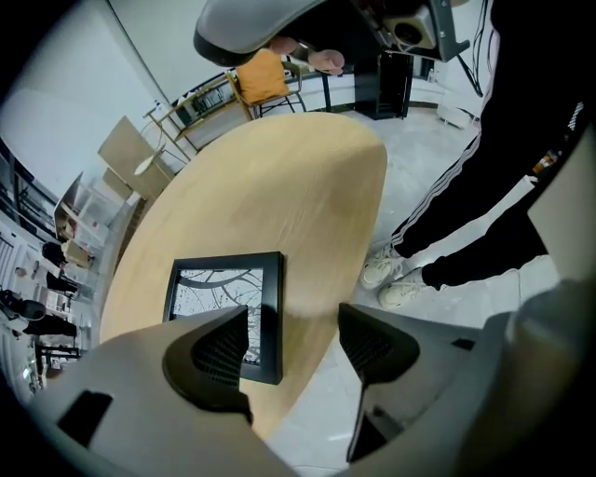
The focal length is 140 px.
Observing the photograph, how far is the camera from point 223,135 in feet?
1.177

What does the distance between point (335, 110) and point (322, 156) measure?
1.614m

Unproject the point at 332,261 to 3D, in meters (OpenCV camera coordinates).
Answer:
(0.033, 0.021, 0.127)

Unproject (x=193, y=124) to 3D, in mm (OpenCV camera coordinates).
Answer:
(-951, -1048, 907)

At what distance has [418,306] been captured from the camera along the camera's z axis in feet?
1.376

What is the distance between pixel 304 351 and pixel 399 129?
156.3 cm

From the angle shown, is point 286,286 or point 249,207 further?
point 249,207

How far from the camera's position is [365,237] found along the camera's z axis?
130 mm

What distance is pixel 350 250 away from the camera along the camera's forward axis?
0.128 metres

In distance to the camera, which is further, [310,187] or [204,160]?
[204,160]

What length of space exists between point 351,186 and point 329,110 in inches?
58.00

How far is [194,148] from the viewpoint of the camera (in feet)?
3.859

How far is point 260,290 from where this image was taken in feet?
0.394

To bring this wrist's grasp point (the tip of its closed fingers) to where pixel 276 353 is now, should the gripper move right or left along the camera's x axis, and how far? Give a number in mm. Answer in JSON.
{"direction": "left", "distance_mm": 25}

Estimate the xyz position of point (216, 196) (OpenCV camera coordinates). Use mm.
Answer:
(-132, -70, 210)

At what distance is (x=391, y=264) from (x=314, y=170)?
437 millimetres

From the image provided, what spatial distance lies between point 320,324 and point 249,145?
342 mm

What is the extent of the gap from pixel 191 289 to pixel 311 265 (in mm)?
139

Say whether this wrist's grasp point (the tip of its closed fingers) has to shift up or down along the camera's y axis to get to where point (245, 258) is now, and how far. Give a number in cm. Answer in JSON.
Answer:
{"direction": "up", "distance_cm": 3.3}

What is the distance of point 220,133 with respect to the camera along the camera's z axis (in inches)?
45.49

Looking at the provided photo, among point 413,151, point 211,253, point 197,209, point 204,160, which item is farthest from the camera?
point 413,151

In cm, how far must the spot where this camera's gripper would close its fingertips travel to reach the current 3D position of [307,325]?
2.0

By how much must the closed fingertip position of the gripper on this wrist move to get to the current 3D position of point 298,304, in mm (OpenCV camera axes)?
(-7, 4, 6)

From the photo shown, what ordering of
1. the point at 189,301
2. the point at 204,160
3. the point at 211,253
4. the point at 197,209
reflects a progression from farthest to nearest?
the point at 204,160 > the point at 197,209 > the point at 211,253 > the point at 189,301

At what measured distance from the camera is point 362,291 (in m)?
0.497

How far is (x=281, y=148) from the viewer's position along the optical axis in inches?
9.08

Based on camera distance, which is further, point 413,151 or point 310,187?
point 413,151
